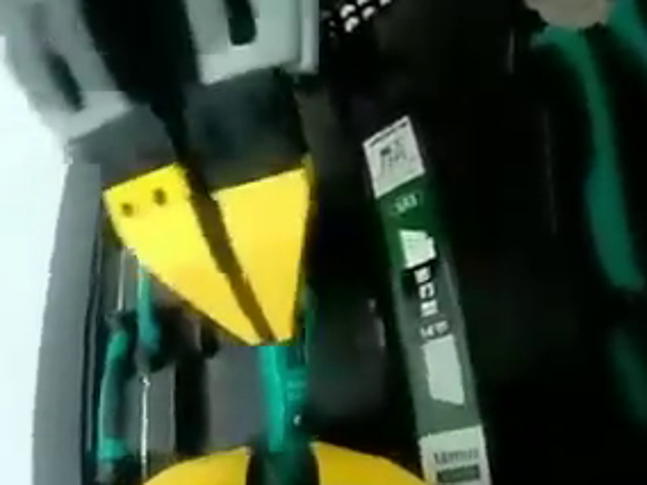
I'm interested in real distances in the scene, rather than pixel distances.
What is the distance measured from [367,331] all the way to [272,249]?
35mm

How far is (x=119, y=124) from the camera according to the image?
10.1cm

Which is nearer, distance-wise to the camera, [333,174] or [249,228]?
[249,228]

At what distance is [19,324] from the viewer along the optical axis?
378mm

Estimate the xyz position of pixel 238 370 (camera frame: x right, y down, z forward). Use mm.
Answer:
(-28, 42, 155)

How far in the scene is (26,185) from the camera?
16.72 inches

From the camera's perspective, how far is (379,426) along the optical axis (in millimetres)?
112

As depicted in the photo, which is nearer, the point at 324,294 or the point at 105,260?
the point at 324,294

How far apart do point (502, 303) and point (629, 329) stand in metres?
0.030

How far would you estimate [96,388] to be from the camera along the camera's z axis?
0.211 meters

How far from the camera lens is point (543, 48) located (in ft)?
0.360

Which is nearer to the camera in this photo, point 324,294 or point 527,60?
point 527,60

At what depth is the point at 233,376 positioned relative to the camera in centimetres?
15.5

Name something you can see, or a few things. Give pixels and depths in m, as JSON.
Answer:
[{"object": "open toolbox", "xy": [67, 374], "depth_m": 0.299}, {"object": "label strip", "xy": [427, 306], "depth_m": 0.114}]

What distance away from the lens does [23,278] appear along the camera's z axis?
39.6 cm

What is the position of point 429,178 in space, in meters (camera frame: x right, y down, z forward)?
(0.028, -0.017, 0.124)

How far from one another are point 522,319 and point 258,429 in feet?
0.283

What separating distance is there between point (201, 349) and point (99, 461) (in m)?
0.086
